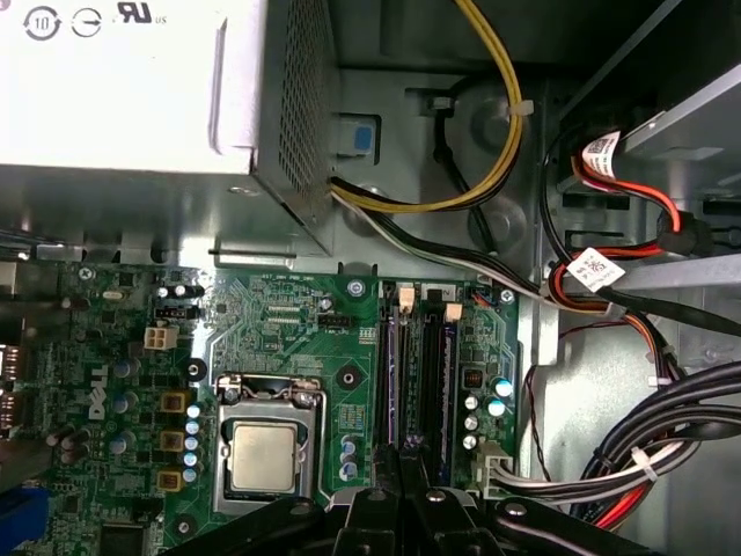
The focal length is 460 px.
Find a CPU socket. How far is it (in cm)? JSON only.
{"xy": [271, 416], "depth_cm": 21.6}
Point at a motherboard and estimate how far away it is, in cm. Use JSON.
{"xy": [191, 399], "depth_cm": 22.0}
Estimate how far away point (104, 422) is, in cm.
22.2
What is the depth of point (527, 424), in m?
0.227
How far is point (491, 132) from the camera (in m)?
0.237
